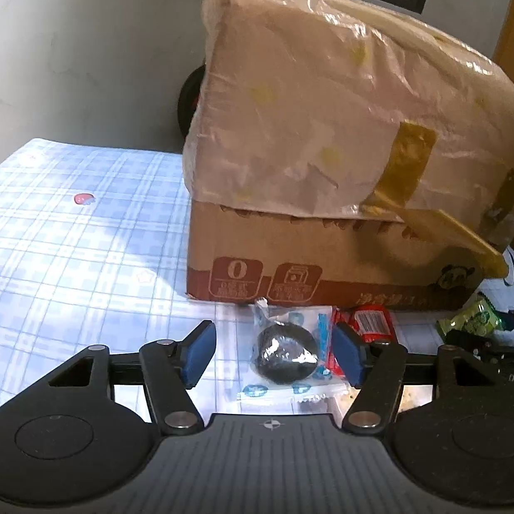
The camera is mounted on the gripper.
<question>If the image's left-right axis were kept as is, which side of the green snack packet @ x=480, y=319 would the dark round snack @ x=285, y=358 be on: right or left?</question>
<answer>left</answer>
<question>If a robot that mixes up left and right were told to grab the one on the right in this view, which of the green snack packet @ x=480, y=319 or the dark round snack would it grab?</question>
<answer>the dark round snack</answer>
